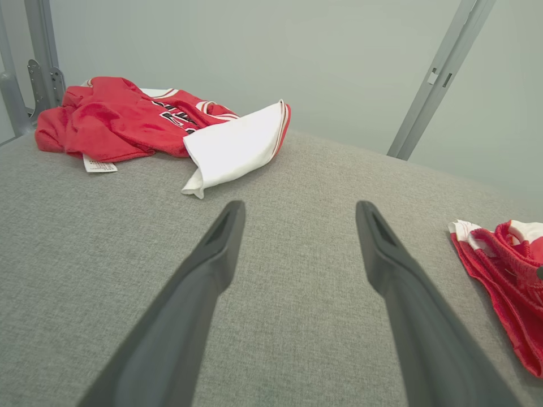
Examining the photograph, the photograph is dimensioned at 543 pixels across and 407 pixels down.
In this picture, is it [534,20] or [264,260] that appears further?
[534,20]

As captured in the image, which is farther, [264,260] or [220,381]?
[264,260]

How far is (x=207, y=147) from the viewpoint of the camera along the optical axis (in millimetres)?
274

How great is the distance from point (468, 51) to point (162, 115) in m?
0.66

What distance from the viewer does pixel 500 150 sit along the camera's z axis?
2.213ft

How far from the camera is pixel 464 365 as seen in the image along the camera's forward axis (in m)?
0.05

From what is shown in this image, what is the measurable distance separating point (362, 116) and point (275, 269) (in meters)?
0.57

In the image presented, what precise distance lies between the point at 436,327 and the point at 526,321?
23.2cm

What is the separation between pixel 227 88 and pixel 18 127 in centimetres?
48.2

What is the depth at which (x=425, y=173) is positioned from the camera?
1.370ft

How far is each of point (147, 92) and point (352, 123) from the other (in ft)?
1.53

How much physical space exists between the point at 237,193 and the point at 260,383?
163mm

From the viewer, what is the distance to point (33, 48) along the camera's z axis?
62.0 centimetres

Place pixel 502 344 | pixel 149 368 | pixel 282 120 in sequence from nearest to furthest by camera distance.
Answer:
pixel 149 368 < pixel 502 344 < pixel 282 120

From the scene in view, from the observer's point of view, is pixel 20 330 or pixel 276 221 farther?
pixel 276 221

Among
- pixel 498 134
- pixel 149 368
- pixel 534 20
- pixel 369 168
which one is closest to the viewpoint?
pixel 149 368

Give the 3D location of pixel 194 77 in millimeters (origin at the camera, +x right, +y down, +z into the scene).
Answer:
(-181, -300, 655)

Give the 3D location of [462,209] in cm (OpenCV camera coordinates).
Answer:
(25.7, 0.8, 34.9)

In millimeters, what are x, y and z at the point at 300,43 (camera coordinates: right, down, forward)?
(64, -353, 587)

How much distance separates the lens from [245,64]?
62.5 cm

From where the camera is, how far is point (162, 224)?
227mm

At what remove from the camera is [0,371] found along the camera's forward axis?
0.14 metres

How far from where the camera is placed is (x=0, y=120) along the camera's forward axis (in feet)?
1.96
